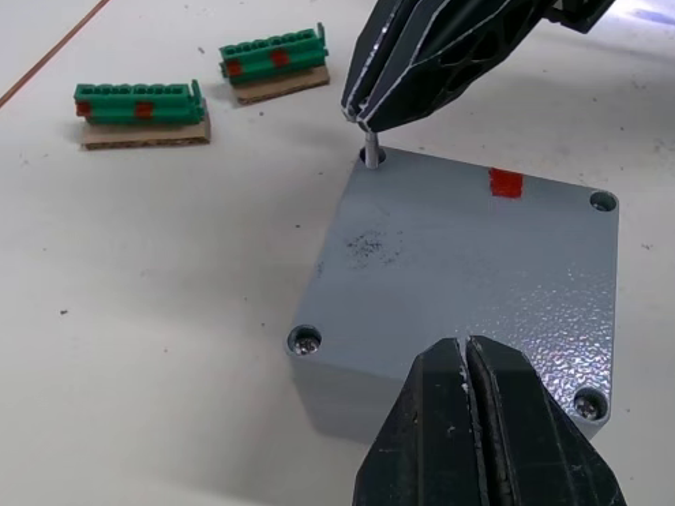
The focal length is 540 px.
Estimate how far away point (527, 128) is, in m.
0.245
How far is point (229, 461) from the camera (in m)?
0.164
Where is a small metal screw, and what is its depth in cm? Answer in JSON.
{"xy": [371, 152], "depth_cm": 14.7}
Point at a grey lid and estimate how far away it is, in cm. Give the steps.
Location: (465, 272)
Endpoints: (304, 291), (613, 305)
Apparent span = √((613 - 304)² + (305 - 291)²) = 309 px
Real span ≈ 7.7 cm
Distance = focal length × real span / apparent span = 540 × 7.7 / 309 = 13.5 cm
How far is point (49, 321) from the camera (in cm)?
18.4
